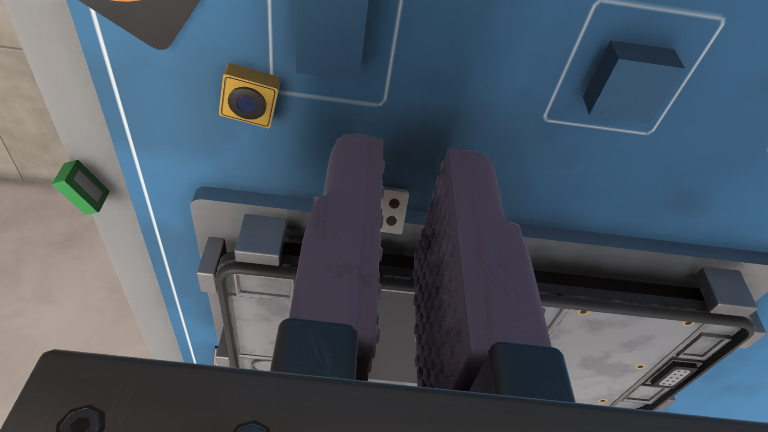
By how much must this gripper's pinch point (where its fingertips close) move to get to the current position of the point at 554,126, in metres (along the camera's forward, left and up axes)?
(0.000, -0.037, 0.019)

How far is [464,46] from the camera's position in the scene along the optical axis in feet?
0.38

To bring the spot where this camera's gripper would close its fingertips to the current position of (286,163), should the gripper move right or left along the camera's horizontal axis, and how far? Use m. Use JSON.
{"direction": "left", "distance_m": 0.030}

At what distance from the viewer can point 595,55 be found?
0.12m

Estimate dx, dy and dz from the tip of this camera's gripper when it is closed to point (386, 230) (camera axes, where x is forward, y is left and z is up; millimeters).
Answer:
(19, 3, -7)

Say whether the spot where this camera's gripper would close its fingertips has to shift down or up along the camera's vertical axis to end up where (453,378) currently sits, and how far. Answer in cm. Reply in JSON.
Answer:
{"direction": "down", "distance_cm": 2.9}

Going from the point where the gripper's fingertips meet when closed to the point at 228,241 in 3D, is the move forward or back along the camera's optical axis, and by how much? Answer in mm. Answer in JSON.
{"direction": "forward", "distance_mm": 32}

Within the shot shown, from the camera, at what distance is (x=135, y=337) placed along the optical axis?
1092mm

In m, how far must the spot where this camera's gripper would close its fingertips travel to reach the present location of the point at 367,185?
0.03

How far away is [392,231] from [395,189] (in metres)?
0.01

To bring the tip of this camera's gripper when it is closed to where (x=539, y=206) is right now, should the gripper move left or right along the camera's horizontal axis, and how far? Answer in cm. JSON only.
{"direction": "right", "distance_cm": 4.0}

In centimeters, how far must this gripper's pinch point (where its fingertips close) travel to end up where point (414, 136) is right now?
1.8

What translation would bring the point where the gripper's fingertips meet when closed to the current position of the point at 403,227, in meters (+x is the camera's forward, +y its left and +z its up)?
(0.024, -0.002, -0.006)

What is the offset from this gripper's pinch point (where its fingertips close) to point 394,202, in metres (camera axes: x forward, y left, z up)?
(0.017, 0.001, 0.001)

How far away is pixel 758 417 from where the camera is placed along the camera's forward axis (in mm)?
258

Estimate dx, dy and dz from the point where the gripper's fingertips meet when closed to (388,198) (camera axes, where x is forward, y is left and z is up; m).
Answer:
(0.017, 0.003, 0.002)

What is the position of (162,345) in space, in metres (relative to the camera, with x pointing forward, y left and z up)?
(0.244, 0.099, -0.058)

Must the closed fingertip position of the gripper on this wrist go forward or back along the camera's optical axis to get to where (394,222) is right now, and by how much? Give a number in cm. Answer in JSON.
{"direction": "forward", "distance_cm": 1.9}
